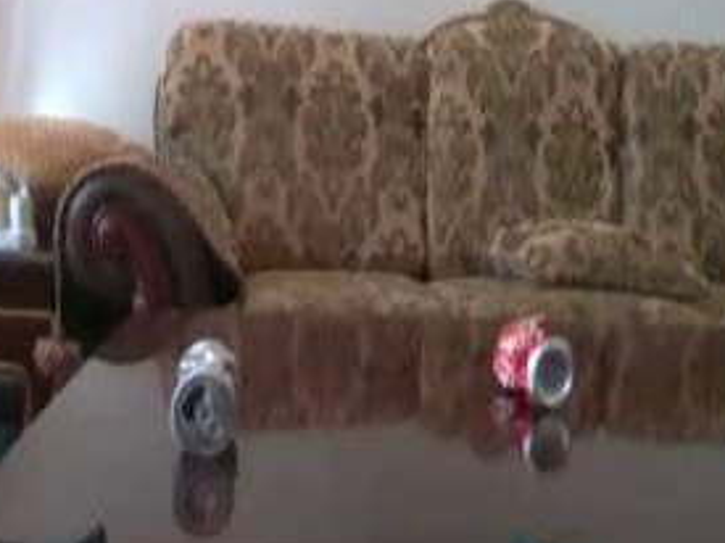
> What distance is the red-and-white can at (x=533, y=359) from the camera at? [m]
0.886 metres.
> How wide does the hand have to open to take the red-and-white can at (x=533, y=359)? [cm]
8.6 centimetres.
